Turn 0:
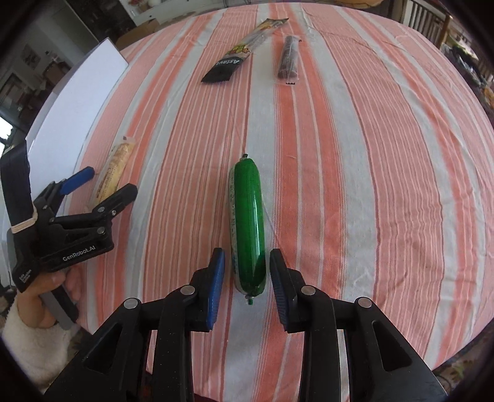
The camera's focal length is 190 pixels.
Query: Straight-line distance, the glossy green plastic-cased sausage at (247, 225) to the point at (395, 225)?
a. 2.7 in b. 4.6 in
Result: b
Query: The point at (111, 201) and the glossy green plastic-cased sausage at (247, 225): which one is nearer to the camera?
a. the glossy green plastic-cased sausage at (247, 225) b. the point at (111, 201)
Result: a
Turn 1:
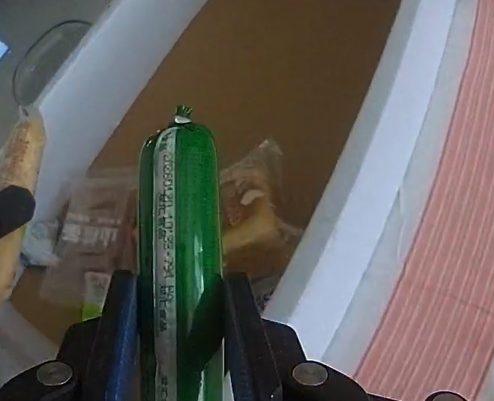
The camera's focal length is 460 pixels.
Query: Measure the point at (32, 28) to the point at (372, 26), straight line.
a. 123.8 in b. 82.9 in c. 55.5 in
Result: b
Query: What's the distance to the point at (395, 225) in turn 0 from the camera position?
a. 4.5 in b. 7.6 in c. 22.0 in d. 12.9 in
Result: a
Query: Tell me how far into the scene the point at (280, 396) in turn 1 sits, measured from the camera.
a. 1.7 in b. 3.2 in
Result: b
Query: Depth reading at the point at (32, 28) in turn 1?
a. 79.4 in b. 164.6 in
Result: a
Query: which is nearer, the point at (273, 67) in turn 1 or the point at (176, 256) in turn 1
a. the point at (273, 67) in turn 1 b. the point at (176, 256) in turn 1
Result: b
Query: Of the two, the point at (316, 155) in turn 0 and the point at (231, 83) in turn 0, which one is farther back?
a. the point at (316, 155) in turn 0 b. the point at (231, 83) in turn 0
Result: b
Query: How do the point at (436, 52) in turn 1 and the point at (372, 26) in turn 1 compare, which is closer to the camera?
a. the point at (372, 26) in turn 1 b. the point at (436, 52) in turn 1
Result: b
